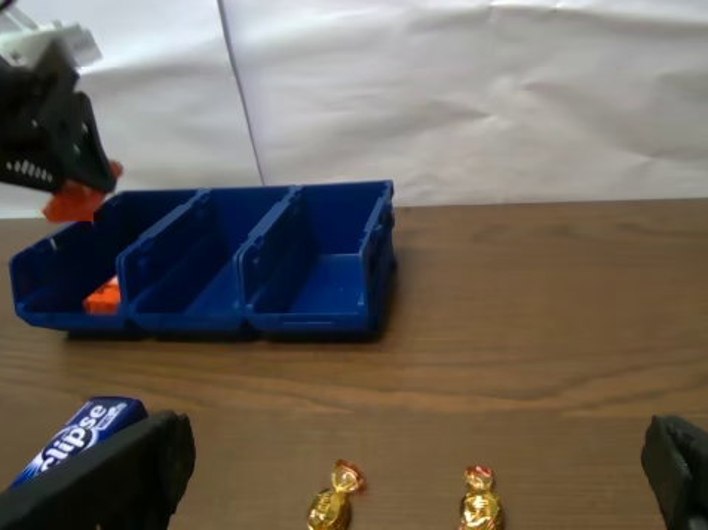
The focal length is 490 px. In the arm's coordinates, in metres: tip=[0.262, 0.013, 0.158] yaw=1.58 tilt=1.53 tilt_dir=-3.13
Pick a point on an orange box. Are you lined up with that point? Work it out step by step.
Orange box: pixel (73, 204)
Spot straight below the gripper: below the picture
Error right in the picture ≈ -0.295 m
Error up in the picture ≈ 0.290 m
Picture right, in the arm's axes = (cos(yaw), sin(yaw)) = (cos(1.58), sin(1.58)) = (-0.009, 1.000)
Picture up, in the arm's axes = (-sin(yaw), cos(yaw)) = (-1.000, -0.009)
Move = error right × picture right + error up × picture up = -0.295 × (-0.009, 1.000) + 0.290 × (-1.000, -0.009) = (-0.287, -0.298) m
New position = tip + move = (0.262, 0.013) + (-0.287, -0.298) = (-0.025, -0.285) m
Distance to move = √((-0.287)² + (-0.298)²) = 0.414 m
Lined up (within 0.02 m)? 0.414 ≥ 0.02, so no
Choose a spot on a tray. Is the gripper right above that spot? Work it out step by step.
Tray: pixel (322, 278)
Spot straight below the gripper: below the picture
Error right in the picture ≈ -0.119 m
Error up in the picture ≈ 0.335 m
Picture right, in the arm's axes = (cos(yaw), sin(yaw)) = (cos(1.58), sin(1.58)) = (-0.009, 1.000)
Picture up, in the arm's axes = (-sin(yaw), cos(yaw)) = (-1.000, -0.009)
Move = error right × picture right + error up × picture up = -0.119 × (-0.009, 1.000) + 0.335 × (-1.000, -0.009) = (-0.334, -0.122) m
New position = tip + move = (0.262, 0.013) + (-0.334, -0.122) = (-0.072, -0.109) m
Distance to move = √((-0.334)² + (-0.122)²) = 0.356 m
Lined up (within 0.02 m)? 0.356 ≥ 0.02, so no
